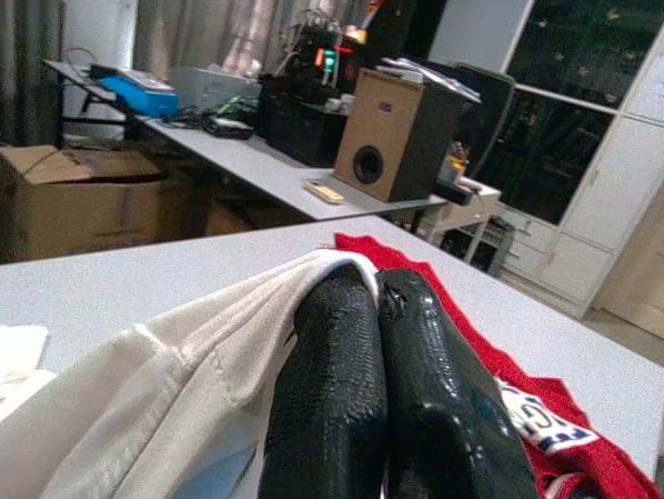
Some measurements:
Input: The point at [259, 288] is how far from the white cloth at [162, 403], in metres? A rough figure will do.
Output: It's about 0.03 metres.
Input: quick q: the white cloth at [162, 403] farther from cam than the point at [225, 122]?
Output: no
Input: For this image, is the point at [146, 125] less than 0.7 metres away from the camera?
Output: no
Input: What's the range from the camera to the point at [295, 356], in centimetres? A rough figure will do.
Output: 7 centimetres.
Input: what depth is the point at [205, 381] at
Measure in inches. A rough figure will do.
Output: Maybe 4 inches.
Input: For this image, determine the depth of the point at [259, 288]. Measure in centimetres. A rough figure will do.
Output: 10 centimetres or so.
